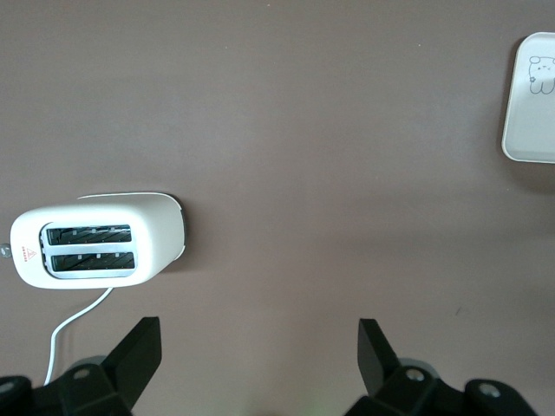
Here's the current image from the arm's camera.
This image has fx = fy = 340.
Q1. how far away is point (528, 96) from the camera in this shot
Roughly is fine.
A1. Its depth is about 60 centimeters.

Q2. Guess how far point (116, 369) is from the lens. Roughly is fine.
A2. It's about 11 centimeters away.

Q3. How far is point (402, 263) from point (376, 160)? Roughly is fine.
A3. The distance is about 21 centimeters.

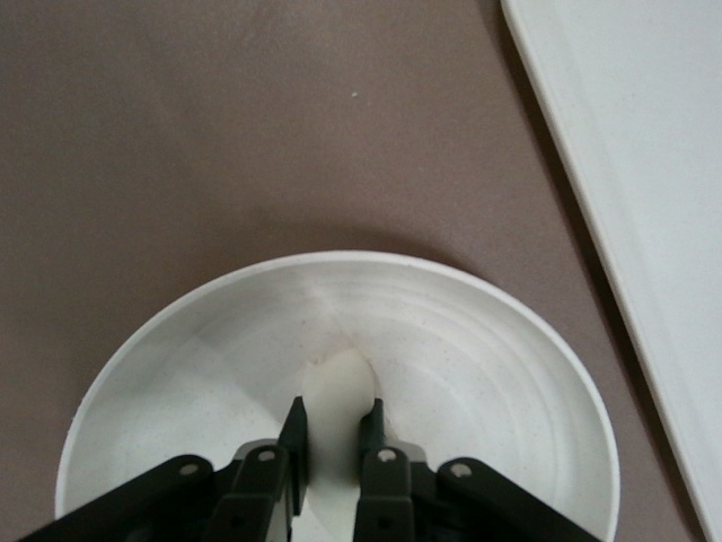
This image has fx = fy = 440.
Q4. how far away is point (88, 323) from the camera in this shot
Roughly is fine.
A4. Its depth is about 16 centimeters.

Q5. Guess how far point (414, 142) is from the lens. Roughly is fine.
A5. It's about 15 centimeters away.

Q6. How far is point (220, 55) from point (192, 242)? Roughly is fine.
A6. The distance is about 6 centimeters.

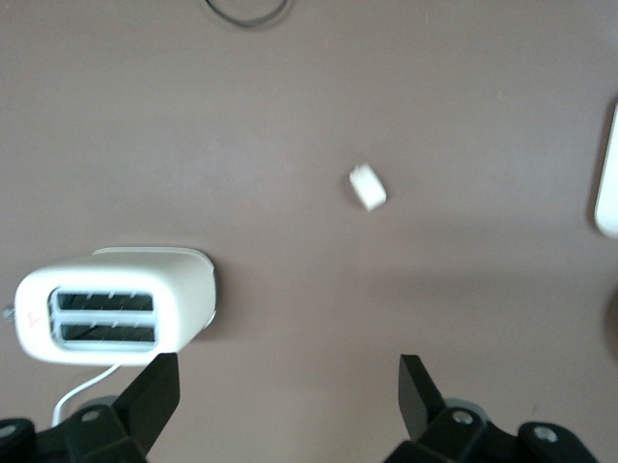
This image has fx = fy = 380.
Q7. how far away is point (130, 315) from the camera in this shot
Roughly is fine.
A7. Its depth is about 50 centimeters.

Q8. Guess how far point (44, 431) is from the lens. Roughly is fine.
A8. It's about 11 centimeters away.

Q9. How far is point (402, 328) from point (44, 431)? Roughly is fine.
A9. The distance is about 57 centimeters.

